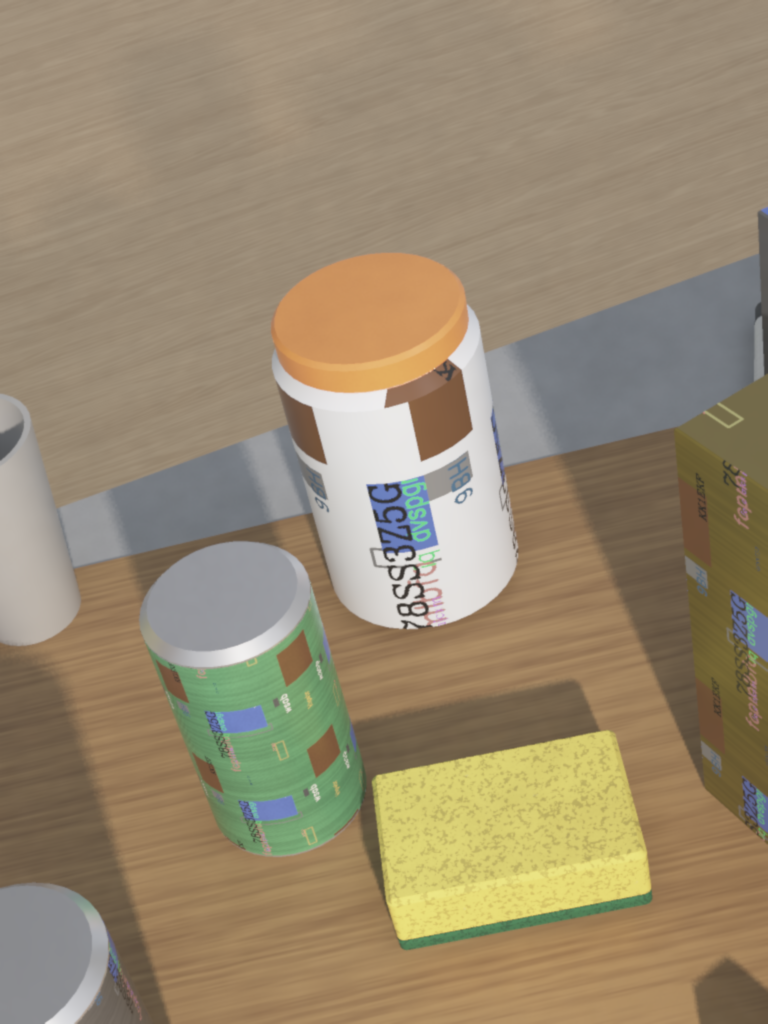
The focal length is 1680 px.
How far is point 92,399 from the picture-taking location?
2320 millimetres

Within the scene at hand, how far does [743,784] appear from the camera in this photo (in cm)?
64.2

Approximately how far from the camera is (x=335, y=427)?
0.691 metres

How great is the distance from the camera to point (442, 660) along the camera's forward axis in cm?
75.4

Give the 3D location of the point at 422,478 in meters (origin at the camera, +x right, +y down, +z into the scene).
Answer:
(0.016, -0.014, 0.706)

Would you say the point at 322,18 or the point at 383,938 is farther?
the point at 322,18

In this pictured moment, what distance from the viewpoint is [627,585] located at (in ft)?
2.520

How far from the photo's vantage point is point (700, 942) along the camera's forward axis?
624 mm

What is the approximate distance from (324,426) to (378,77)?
7.520 feet

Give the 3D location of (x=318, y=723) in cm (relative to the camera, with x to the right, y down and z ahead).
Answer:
(-2.5, 8.1, 64.9)

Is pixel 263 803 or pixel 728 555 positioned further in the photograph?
pixel 263 803

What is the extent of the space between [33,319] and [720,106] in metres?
1.098

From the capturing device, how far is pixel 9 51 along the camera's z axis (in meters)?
3.227

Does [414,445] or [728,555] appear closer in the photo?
[728,555]

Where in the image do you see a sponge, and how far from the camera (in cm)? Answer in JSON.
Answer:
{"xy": [509, 840], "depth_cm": 63.5}

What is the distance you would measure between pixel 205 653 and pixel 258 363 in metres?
1.725

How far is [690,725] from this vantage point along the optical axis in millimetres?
701

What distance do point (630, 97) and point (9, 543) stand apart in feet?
6.877
